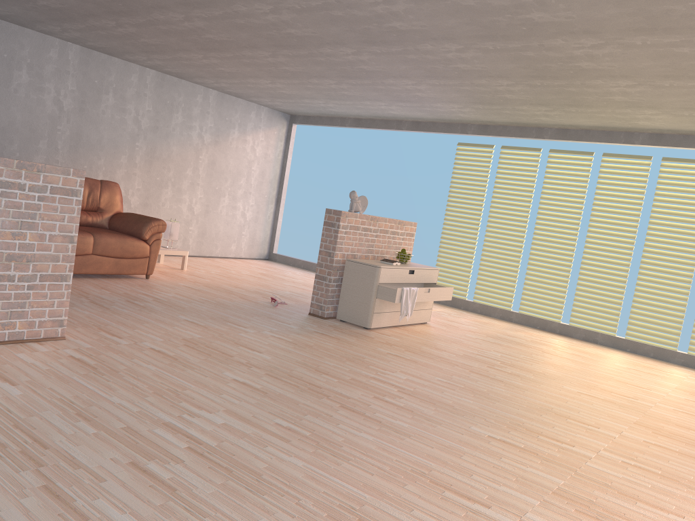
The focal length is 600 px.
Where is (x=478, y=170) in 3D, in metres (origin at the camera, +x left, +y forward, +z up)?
(-1.75, 8.03, 1.20)

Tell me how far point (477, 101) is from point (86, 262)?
4.38m

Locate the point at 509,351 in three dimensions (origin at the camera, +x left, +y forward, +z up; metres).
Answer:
(-1.53, 5.71, -0.87)

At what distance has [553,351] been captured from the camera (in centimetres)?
608

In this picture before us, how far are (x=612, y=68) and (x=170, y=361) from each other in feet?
12.7

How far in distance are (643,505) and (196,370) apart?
2.43 metres

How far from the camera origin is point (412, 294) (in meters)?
5.70

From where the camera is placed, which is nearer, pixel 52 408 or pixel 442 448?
pixel 52 408

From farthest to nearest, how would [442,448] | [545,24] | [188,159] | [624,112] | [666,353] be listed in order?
1. [188,159]
2. [666,353]
3. [624,112]
4. [545,24]
5. [442,448]

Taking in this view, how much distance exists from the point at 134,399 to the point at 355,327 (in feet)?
9.63

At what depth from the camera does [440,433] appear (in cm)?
318

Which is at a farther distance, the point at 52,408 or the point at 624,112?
the point at 624,112

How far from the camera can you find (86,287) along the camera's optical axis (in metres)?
5.44

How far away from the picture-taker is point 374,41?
194 inches

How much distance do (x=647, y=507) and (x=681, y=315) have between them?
4552 millimetres

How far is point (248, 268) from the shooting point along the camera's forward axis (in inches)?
341

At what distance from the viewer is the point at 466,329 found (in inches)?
259

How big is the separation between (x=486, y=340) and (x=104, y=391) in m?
4.06

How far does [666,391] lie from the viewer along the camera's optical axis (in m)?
5.12

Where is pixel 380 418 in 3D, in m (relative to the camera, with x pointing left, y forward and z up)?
(-0.18, 3.25, -0.86)

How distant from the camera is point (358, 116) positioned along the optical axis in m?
9.01

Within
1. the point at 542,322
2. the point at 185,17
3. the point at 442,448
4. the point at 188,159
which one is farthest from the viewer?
the point at 188,159

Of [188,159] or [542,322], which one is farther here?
[188,159]
